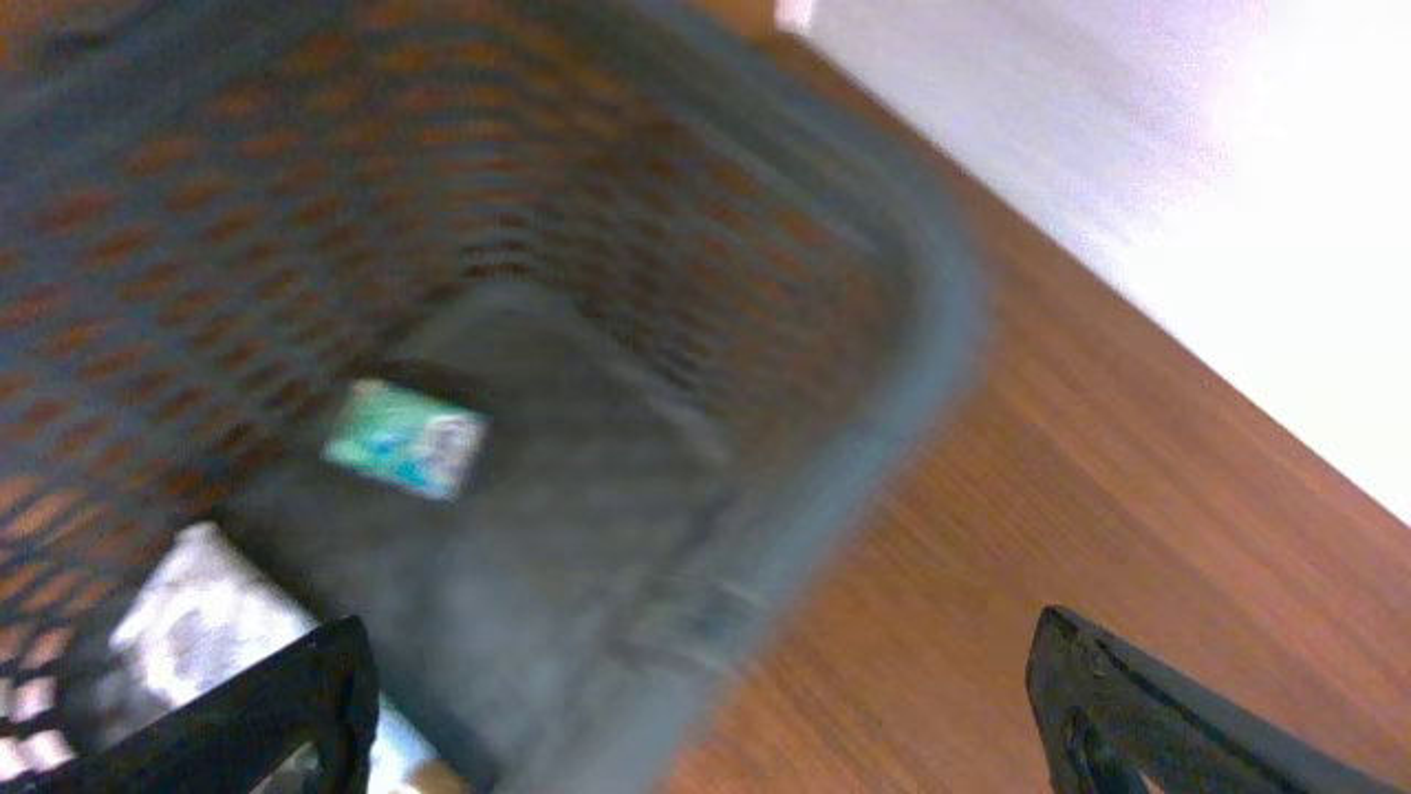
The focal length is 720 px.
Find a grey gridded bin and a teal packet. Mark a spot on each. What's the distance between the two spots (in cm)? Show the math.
Grey gridded bin: at (516, 206), depth ≈ 41.2 cm
Teal packet: at (408, 440), depth ≈ 43.9 cm
Offset across the image ≈ 15.5 cm
Depth offset = 43.9 - 41.2 = 2.7 cm
Total distance = √(offset across the image² + depth offset²) = √(15.5² + 2.7²) = 15.7 cm
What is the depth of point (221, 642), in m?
0.372
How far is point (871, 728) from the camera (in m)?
0.444
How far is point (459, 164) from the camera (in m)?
0.378
